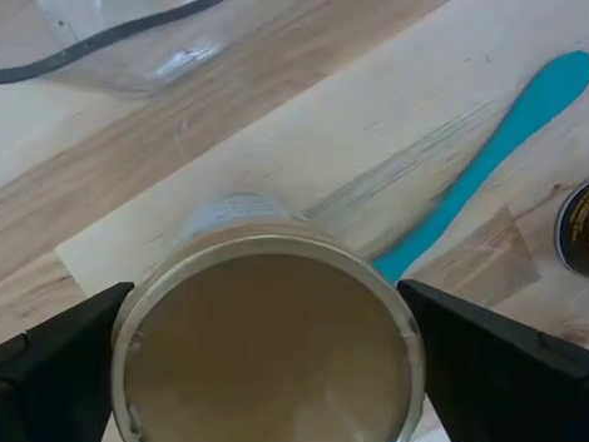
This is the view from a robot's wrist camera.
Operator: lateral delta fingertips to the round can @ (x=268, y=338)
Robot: Around 4 millimeters left.
